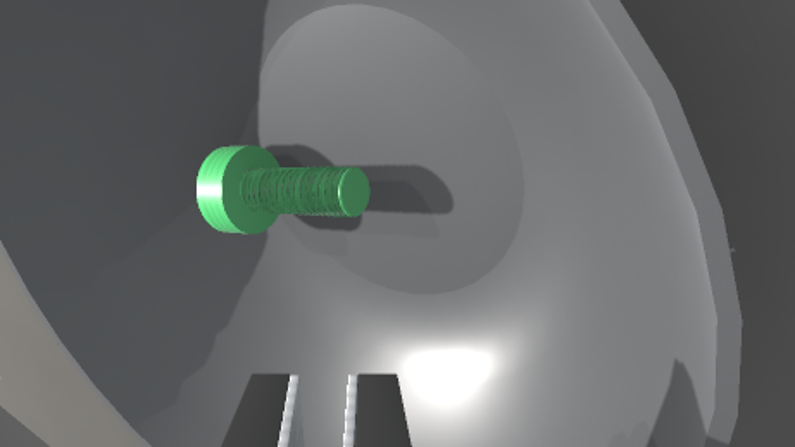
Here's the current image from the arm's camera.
How deep is the bowl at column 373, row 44 relative to the fingertips, in the gripper's pointing direction in metres?

0.078

How should I move — left/right, up/down — so the gripper aims at the bowl in metres?

right by 0.006, then up by 0.041

the bolt relative to the jaws, all three axes please
Use metres.

left by 0.022, then up by 0.005, then forward by 0.078

From the fingertips, how far forward (along the gripper axis) is the spot at column 304, row 175 in metres?

0.074

Is the spot at column 304, row 175 further left than the gripper is?

yep

